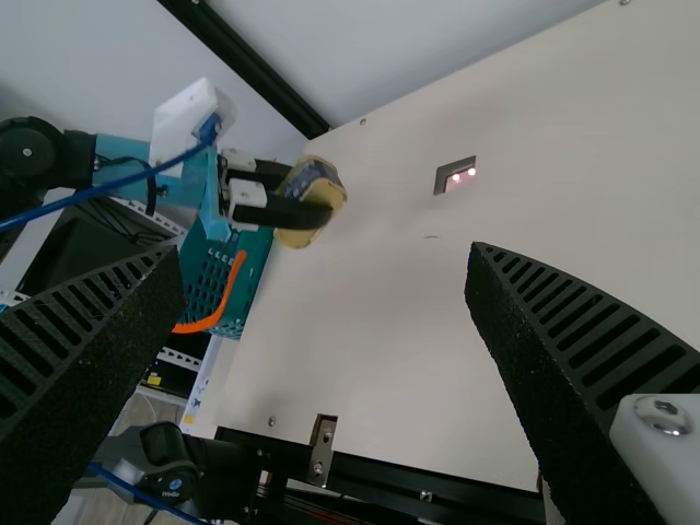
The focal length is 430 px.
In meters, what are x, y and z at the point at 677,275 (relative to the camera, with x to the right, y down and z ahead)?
(0.281, 0.011, 0.365)

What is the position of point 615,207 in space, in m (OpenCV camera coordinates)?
(0.266, -0.055, 0.428)

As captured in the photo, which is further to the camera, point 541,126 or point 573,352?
point 541,126

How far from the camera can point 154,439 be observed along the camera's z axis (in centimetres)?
49.0

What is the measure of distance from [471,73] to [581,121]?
236mm

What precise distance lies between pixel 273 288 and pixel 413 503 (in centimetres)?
44.1

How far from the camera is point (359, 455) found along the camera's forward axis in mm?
492

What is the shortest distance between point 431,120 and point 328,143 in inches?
10.05

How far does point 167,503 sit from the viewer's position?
0.477m

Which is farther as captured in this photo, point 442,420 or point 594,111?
point 594,111

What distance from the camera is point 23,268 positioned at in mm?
1101

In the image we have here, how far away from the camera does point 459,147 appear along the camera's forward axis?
24.39 inches

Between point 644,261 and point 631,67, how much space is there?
25.3cm

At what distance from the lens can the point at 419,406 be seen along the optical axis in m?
0.471

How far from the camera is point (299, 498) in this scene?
1.750 ft

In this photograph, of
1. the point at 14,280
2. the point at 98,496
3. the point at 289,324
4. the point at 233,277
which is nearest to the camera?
the point at 289,324

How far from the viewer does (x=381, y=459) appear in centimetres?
47.2
